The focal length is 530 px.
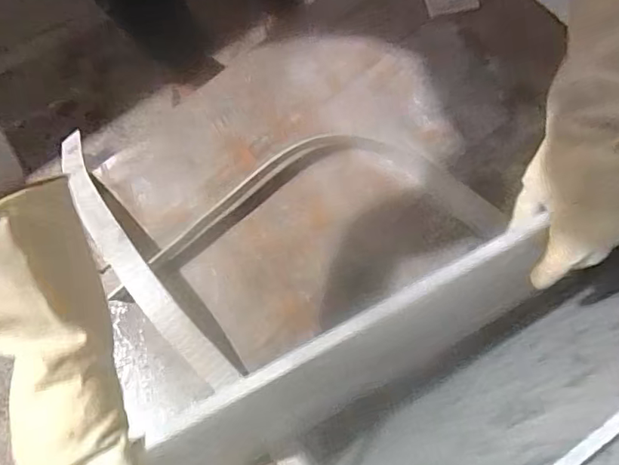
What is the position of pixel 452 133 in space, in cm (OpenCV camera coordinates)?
(20.3, -14.1, 73.3)

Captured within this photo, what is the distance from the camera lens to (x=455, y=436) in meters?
0.49

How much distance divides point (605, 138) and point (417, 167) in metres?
0.37

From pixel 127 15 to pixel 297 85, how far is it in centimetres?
24.4

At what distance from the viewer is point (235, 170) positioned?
0.73m

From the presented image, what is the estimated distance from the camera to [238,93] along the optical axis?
30.18 inches

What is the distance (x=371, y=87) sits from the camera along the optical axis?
0.76 m

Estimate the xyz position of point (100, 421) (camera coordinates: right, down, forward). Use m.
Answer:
(-0.132, 0.119, 0.358)

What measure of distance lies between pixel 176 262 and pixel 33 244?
374 mm

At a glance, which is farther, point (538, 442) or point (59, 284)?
point (538, 442)

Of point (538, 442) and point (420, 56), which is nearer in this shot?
point (538, 442)

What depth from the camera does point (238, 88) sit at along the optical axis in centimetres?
76.9

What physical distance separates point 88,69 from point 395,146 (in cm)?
66.5

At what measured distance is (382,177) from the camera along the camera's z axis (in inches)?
28.58

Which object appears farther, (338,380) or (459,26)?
(459,26)

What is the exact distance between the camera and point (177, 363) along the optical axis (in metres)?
0.67

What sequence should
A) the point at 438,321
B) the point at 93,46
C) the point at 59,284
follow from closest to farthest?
1. the point at 59,284
2. the point at 438,321
3. the point at 93,46

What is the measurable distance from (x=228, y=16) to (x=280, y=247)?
2.260 ft

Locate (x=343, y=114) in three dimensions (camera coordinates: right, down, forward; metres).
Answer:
(0.050, -0.171, 0.750)

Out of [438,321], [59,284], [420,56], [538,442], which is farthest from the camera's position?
[420,56]

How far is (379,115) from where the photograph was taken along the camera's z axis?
2.442 ft

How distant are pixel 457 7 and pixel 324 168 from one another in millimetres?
327

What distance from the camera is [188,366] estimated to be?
0.67 meters
